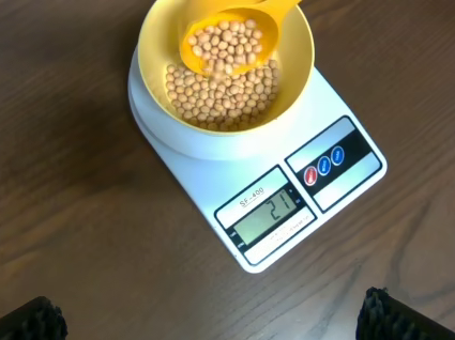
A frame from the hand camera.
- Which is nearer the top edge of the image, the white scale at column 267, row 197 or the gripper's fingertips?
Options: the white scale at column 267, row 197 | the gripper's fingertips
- the white scale at column 267, row 197
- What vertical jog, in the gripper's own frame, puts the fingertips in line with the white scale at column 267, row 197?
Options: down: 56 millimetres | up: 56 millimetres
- down: 56 millimetres
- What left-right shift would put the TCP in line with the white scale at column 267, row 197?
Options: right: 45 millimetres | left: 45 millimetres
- right: 45 millimetres
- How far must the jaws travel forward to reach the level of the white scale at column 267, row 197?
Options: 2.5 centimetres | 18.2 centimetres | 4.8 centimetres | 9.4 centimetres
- 18.2 centimetres
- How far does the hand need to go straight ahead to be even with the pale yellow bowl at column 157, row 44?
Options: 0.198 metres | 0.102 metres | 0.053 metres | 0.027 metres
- 0.198 metres
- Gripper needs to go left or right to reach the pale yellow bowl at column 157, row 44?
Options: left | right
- left
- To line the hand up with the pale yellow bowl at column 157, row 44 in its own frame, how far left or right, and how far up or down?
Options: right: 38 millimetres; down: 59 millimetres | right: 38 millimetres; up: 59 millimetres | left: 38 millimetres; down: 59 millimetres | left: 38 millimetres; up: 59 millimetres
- left: 38 millimetres; up: 59 millimetres
